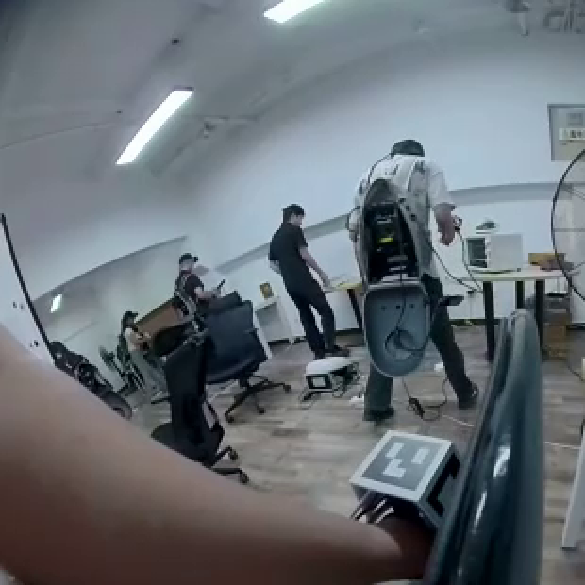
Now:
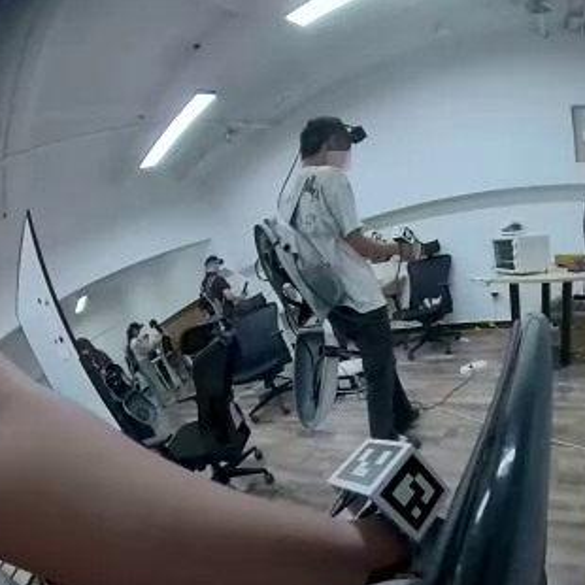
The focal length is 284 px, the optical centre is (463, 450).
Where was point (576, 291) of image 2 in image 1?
[550, 289]
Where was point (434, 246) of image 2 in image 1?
hidden
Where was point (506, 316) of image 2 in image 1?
[480, 313]
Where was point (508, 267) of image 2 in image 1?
[481, 265]
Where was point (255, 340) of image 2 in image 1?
[229, 339]
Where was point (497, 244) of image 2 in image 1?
[470, 242]
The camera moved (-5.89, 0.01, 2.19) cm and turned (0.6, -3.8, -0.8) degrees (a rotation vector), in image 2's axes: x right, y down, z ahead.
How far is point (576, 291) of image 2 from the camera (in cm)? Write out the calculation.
In image 1: (550, 289)
Lens distortion: too large to triangulate
Depth ~ 265.2 cm
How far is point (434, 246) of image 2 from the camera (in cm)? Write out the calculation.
In image 1: hidden, so can't triangulate
Depth ~ 282.2 cm
